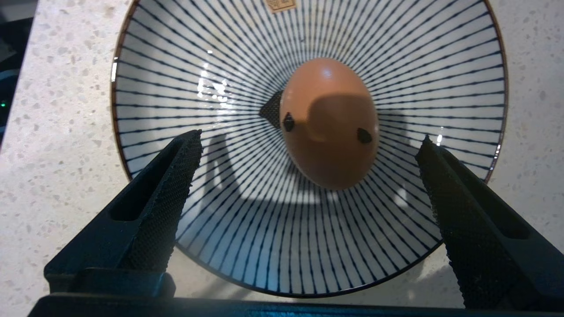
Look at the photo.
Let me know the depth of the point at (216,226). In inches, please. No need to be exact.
approximately 6 inches
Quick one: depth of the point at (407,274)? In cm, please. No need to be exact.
approximately 18 centimeters
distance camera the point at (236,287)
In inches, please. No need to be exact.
approximately 7 inches
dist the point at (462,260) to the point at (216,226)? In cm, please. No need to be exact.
approximately 11 centimeters
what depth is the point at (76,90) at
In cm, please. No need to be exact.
approximately 15 centimeters
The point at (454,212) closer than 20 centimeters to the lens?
yes
